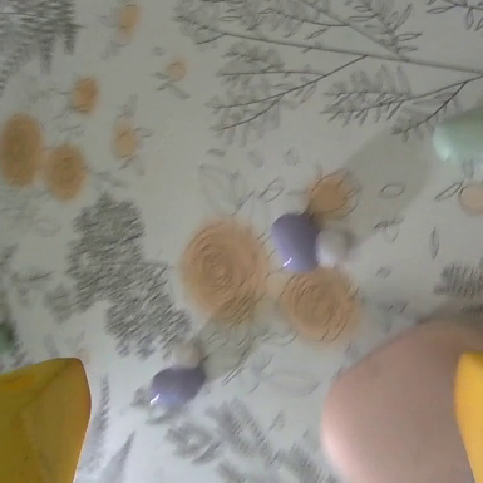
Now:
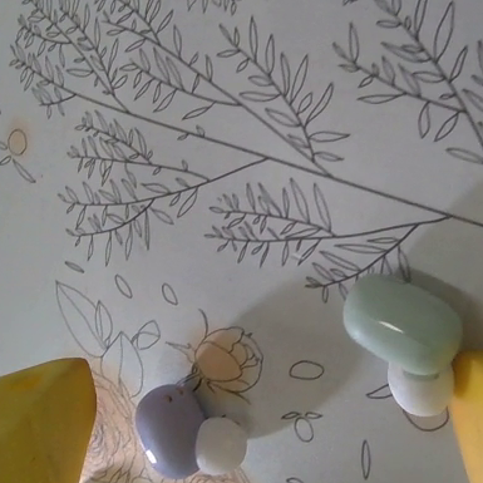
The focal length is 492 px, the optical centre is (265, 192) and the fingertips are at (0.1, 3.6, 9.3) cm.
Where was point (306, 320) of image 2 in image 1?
[392, 156]
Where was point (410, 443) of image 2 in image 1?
[466, 225]
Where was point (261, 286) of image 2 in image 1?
[360, 139]
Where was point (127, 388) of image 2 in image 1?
[254, 232]
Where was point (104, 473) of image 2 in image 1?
[231, 303]
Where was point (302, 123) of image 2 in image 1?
[390, 31]
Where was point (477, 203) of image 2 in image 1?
out of view
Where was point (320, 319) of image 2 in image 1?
[402, 154]
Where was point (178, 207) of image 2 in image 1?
[301, 97]
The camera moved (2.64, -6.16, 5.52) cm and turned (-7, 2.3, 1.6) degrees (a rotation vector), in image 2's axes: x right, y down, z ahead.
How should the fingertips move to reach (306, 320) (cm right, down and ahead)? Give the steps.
Match in image 1: (392, 156)
Lens distortion: small
With the camera's turn undone = (392, 156) rotated by (7, -2.3, -1.6) degrees = (371, 92)
Shift in y = 92 - 320 = -228 px
Pixels from centre = 92 - 192 = -100 px
Depth = (focal length · move down - pixels from centre · move ahead) / shift = (492 · (-6.16) - (-100) · 5.52) / (-228) = (-3030.72 - (-552)) / (-228) = -2478.72 / (-228) = 10.9 cm
Right of the camera = (x - centre x) · depth / focal length = (306 - 265) · 10.9 / 492 = 0.9 cm
Down from the camera = (y - centre y) · depth / focal length = (320 - 192) · 10.9 / 492 = 2.8 cm
Offset = (right, down, depth) - fingertips = (0.9, 2.8, 10.9) - (0.1, 3.6, 9.3) = (0.8, -0.8, 1.6) cm
Between the fingers? no
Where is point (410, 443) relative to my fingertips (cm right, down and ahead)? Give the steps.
Match in image 1: (466, 225)
Lens distortion: small
With the camera's turn undone = (466, 225) rotated by (7, -2.3, -1.6) degrees = (443, 159)
Shift in y = 159 - 443 = -284 px
Pixels from centre = 159 - 192 = -33 px
Depth = (focal length · move down - pixels from centre · move ahead) / shift = (492 · (-6.16) - (-33) · 5.52) / (-284) = (-3030.72 - (-182.16)) / (-284) = -2848.56 / (-284) = 10.0 cm
Right of the camera = (x - centre x) · depth / focal length = (410 - 265) · 10.0 / 492 = 2.9 cm
Down from the camera = (y - centre y) · depth / focal length = (443 - 192) · 10.0 / 492 = 5.1 cm
Offset = (right, down, depth) - fingertips = (2.9, 5.1, 10.0) - (0.1, 3.6, 9.3) = (2.8, 1.5, 0.7) cm
Between the fingers? maybe
